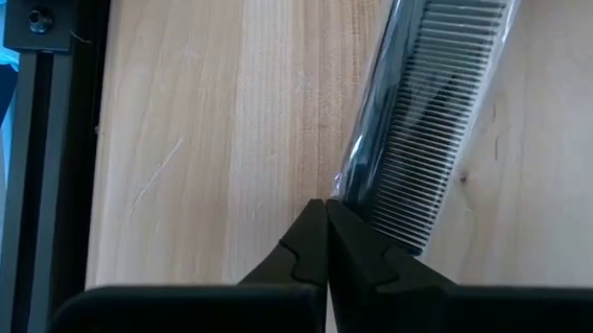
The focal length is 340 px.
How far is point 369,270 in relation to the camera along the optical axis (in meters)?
0.07

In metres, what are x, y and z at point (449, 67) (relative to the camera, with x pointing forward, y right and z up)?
(0.090, 0.041, 0.027)

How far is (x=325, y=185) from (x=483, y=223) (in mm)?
49

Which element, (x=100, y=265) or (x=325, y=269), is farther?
(x=100, y=265)

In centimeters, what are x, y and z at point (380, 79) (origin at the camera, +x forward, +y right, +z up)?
(9.3, 2.3, 2.4)

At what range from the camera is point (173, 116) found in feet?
0.35

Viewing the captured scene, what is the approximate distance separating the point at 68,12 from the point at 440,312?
0.13m

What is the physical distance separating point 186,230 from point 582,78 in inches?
5.08

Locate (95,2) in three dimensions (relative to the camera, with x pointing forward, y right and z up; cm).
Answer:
(10.8, -6.6, 5.4)

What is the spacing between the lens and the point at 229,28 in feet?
0.35

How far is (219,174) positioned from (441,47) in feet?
0.24

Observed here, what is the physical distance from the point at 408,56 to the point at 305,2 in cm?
3.8

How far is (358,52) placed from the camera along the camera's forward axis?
0.10m

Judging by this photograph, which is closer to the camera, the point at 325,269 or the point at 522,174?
the point at 325,269

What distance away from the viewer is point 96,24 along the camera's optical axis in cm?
10.9

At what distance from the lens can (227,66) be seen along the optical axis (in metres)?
0.11

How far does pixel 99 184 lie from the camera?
110 millimetres

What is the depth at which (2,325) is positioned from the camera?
0.10 metres

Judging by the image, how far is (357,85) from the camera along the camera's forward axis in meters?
0.10

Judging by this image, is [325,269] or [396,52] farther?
[396,52]
